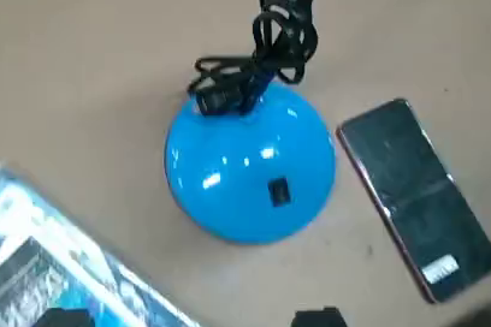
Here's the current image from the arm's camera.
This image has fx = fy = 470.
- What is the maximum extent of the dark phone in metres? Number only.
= 0.167
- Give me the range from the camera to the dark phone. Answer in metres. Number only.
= 0.384
